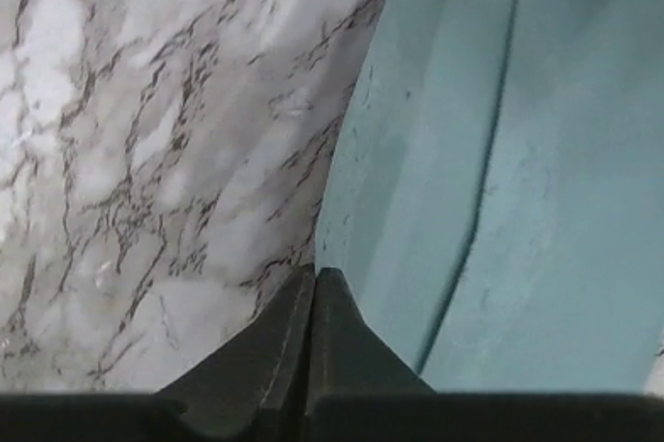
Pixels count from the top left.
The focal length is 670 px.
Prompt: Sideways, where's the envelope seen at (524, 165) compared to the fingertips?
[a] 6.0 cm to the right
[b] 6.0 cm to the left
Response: a

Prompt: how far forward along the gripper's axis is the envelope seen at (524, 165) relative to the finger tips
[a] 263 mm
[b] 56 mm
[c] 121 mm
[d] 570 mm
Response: b

